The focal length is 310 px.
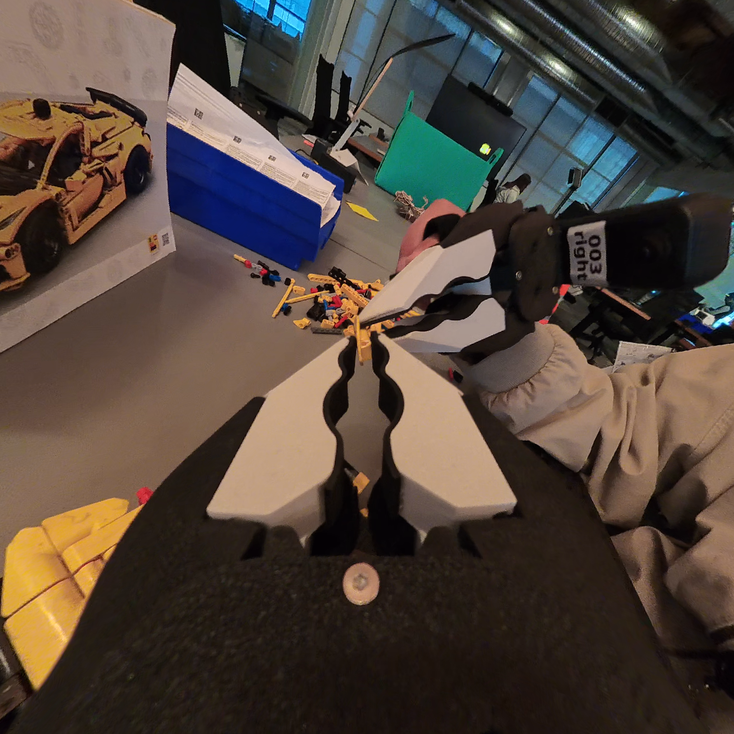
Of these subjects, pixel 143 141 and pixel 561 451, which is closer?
pixel 143 141

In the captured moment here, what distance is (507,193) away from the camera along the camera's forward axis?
10.146ft

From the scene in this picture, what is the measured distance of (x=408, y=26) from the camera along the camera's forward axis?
4.854 metres

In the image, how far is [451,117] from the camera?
481.5 cm

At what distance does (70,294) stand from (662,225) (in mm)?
383

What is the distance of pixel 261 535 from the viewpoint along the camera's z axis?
2.40 inches

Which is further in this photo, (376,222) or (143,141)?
(376,222)

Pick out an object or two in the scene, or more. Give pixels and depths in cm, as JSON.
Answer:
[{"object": "blue bin", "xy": [245, 202], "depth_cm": 39.5}, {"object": "grey table", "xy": [164, 376], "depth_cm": 24.6}]

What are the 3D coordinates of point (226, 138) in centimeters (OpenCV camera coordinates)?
(-21.9, -35.7, 49.0)

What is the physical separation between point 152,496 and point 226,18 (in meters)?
7.009

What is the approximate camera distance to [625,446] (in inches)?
13.62

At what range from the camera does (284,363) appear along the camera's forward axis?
1.036 feet

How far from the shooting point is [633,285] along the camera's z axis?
0.571 ft

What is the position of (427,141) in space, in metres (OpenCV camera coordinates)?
(0.232, -0.852, 1.180)

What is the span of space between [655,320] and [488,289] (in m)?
4.027

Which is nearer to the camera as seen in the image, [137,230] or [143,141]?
[143,141]

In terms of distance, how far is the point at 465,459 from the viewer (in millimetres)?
75

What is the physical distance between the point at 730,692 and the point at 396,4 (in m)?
7.324
